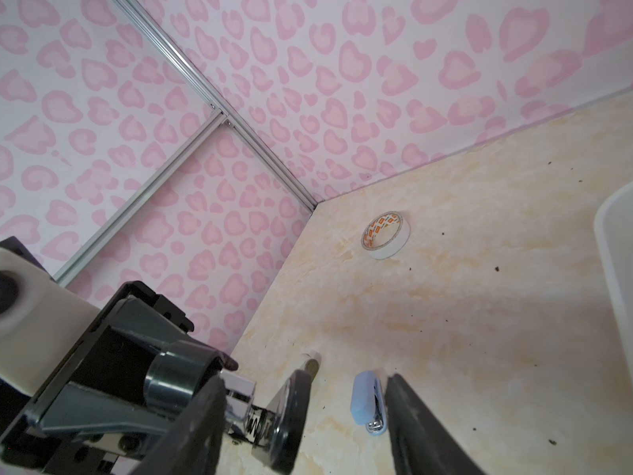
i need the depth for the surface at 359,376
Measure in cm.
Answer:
About 33.6 cm
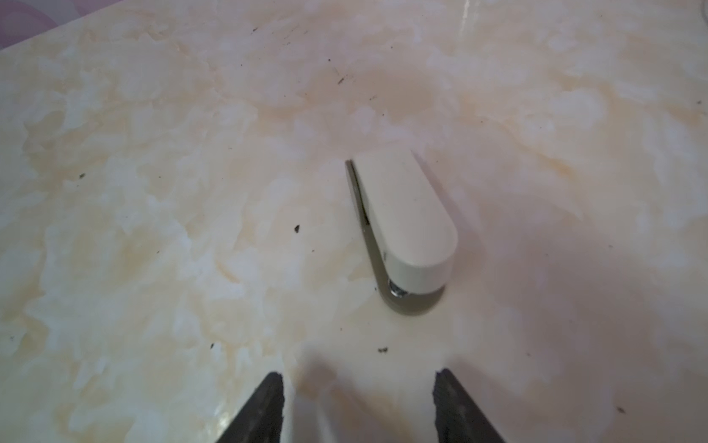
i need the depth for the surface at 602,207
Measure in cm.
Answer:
About 12.4 cm
